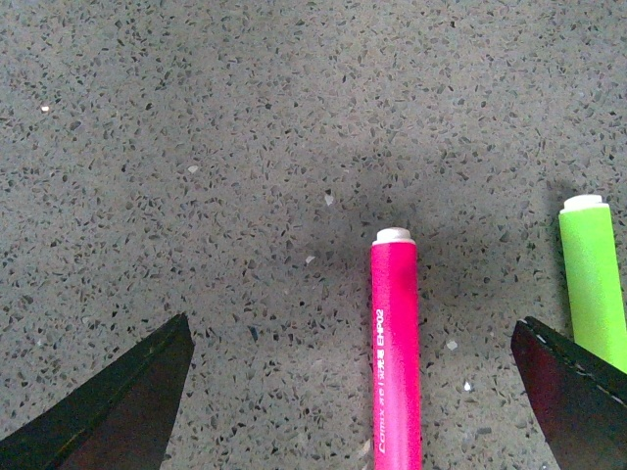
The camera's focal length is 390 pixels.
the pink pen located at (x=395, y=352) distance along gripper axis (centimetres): 1.3
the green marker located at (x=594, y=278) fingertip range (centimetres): 8.8
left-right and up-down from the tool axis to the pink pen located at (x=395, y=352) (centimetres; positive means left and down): (-1.8, 2.3)
